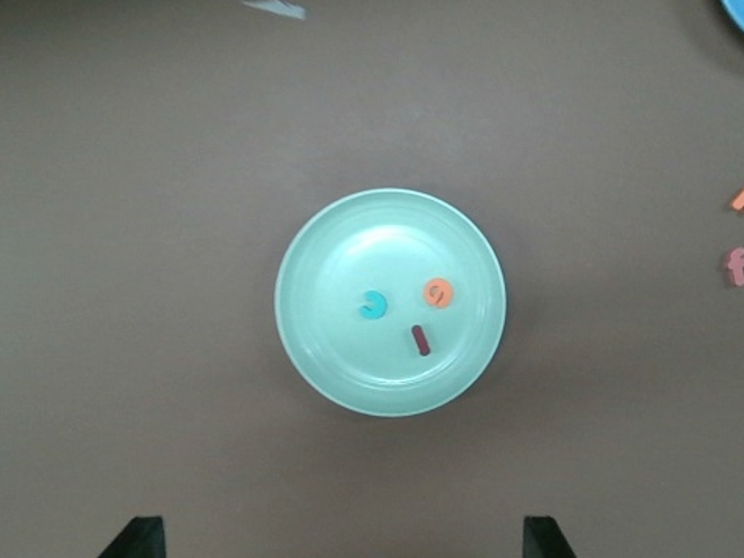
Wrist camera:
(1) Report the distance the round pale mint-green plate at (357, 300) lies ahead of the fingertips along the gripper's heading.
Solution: approximately 38.0 cm
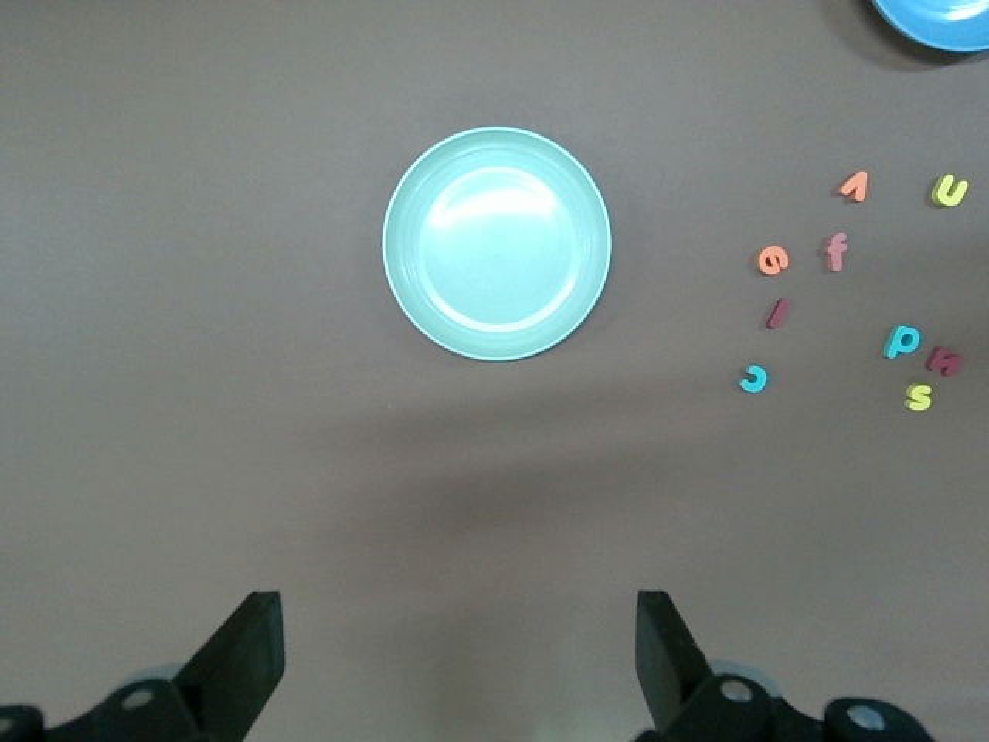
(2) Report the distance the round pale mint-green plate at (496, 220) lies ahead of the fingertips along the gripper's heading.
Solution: approximately 38.2 cm
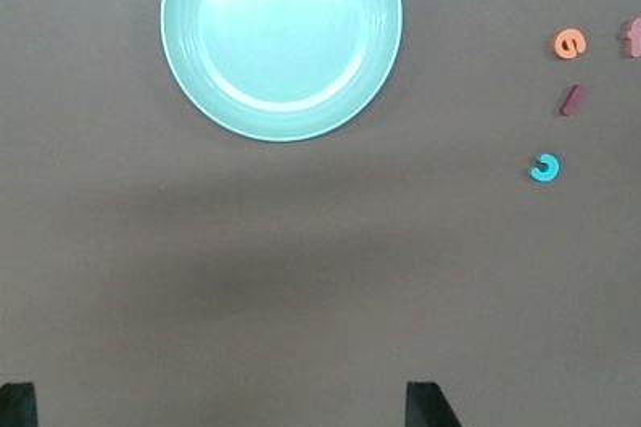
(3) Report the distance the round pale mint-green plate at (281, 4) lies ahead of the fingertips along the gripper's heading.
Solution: approximately 37.7 cm
